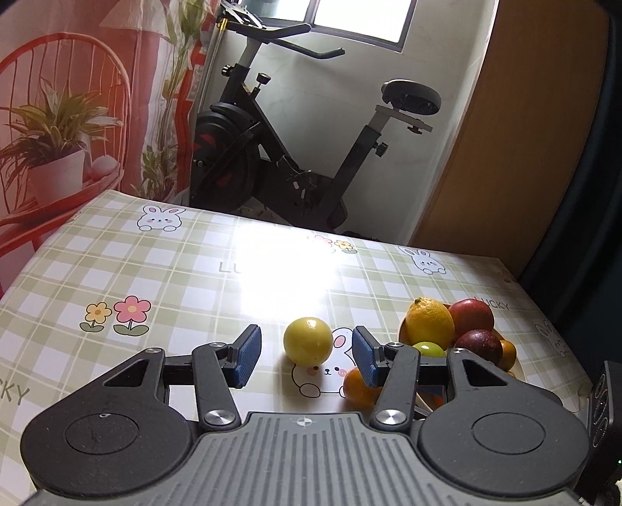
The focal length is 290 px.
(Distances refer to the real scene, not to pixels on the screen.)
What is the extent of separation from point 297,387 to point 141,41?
742mm

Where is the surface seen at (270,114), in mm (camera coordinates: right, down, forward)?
(-164, -706, 1255)

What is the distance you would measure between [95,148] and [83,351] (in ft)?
1.542

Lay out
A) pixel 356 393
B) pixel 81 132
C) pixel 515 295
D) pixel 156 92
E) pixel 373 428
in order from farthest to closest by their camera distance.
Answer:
pixel 156 92, pixel 515 295, pixel 81 132, pixel 356 393, pixel 373 428

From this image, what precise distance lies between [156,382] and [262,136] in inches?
43.34

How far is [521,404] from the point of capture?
5.2 centimetres

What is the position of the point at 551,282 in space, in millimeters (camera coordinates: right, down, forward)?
(595, 48, 512)

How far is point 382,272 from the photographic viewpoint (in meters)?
0.431

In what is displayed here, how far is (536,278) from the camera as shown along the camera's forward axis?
1.837 ft

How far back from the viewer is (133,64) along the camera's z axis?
450mm

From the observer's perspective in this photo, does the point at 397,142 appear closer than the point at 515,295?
No

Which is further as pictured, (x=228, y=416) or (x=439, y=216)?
(x=439, y=216)

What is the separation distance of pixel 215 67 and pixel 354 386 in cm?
154.5

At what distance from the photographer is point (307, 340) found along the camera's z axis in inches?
9.58

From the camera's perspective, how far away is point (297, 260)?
402 millimetres

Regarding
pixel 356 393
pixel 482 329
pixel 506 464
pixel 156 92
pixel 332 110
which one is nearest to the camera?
pixel 506 464

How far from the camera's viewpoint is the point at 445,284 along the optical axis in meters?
0.447

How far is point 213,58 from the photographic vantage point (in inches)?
45.21

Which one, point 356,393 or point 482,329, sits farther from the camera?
point 482,329

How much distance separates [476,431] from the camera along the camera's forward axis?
0.159 feet

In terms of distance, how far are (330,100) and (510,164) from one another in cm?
88.0

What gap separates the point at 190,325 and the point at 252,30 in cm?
88.1

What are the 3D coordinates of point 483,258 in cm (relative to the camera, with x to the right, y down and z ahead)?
(41.7, -1.0, 58.7)
